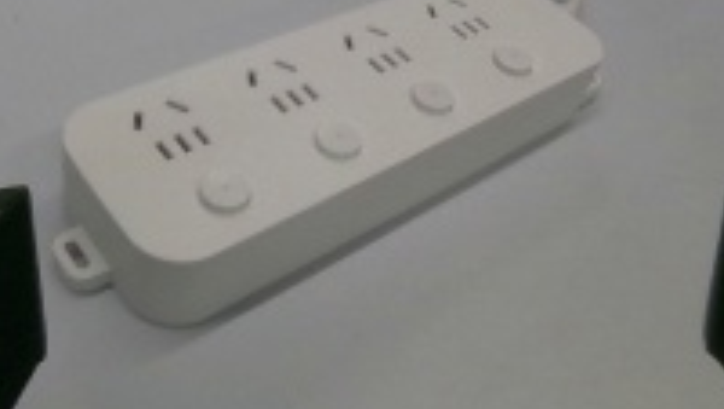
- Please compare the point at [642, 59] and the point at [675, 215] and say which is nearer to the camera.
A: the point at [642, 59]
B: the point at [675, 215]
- B
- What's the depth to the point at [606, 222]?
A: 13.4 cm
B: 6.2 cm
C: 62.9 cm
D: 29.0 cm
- D
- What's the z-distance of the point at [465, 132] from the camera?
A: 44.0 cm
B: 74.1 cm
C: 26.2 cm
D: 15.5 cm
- C
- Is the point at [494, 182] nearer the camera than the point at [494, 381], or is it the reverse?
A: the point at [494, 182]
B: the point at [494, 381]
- B
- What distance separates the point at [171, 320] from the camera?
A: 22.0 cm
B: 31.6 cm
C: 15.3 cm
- A
